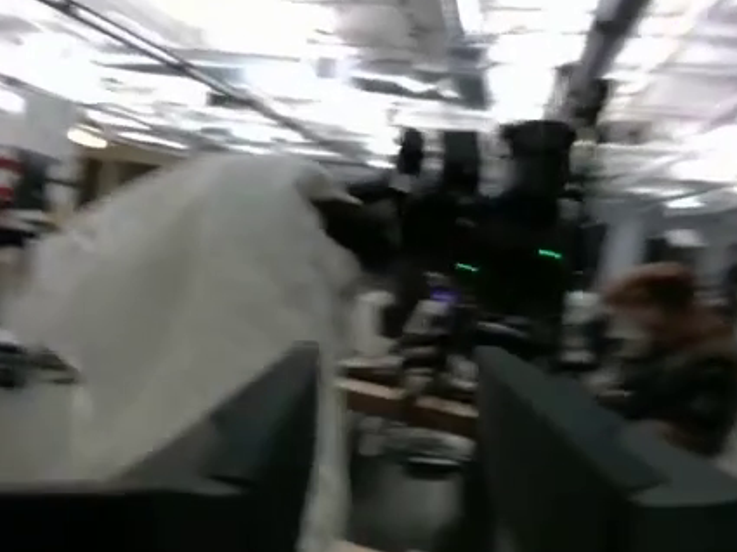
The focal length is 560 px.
(1) Which direction and how far sideways to align the fingertips with the big white cloth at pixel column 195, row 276?
Solution: left 11.3 cm
(2) What distance along the pointing axis separates the jaws from the big white cloth?
Solution: 25.1 cm
